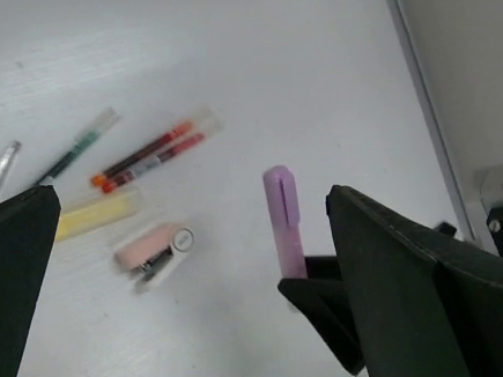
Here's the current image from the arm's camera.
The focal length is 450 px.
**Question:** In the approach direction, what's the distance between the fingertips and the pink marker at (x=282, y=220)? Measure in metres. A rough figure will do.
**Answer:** 0.09 meters ahead.

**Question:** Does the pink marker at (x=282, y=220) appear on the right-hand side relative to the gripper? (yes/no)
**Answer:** yes

